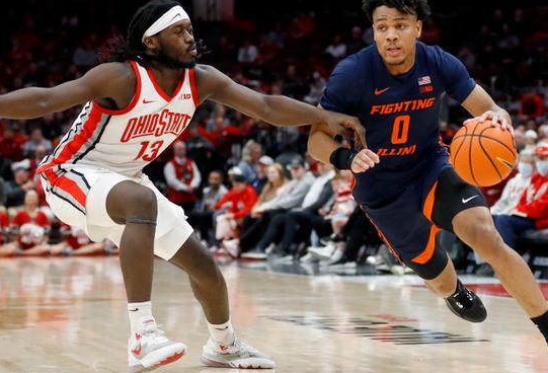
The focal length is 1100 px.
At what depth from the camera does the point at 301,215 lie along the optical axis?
50.1 ft

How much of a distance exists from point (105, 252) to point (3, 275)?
4.83 meters

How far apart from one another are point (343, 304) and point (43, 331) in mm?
2892

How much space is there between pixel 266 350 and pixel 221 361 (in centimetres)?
72

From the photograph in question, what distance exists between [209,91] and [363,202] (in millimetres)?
1092

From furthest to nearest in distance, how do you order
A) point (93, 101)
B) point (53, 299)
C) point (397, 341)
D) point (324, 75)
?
point (324, 75)
point (53, 299)
point (397, 341)
point (93, 101)

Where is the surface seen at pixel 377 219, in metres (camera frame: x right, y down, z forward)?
(0.56, 0.18, 5.93)

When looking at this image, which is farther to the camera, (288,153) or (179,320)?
(288,153)

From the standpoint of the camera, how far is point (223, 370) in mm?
5411

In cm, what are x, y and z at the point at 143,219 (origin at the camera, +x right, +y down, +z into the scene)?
(-59, 15, 499)

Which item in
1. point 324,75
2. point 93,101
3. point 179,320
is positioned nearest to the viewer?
point 93,101

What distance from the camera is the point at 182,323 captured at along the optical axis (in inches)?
297

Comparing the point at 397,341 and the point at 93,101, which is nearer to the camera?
the point at 93,101

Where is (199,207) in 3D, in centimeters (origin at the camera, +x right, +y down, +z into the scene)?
(-125, 35, 1832)

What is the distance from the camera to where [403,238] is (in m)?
5.92

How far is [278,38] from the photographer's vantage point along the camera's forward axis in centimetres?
2694

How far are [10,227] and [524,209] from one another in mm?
8516

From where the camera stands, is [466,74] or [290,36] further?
[290,36]

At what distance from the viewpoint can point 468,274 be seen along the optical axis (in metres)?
12.7

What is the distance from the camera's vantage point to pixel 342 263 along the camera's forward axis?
45.5 ft

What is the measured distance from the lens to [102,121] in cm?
522

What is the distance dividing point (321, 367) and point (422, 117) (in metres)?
1.38

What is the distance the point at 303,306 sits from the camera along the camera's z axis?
8921mm
